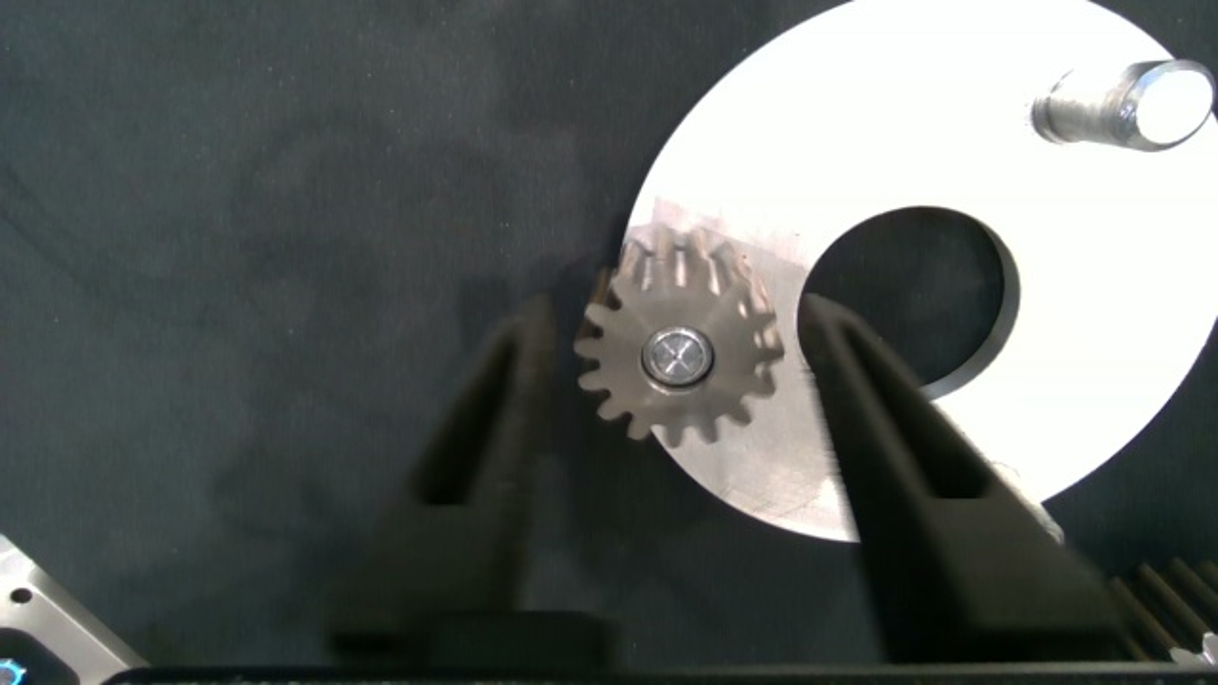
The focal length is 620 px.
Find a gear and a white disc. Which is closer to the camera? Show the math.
Gear: at (680, 356), depth: about 11.9 cm
White disc: at (1066, 248), depth: about 14.0 cm
Compare the depths: 11.9 < 14.0
Closer: gear
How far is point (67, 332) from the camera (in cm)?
17.8
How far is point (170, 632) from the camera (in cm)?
22.6
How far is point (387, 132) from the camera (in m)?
0.149
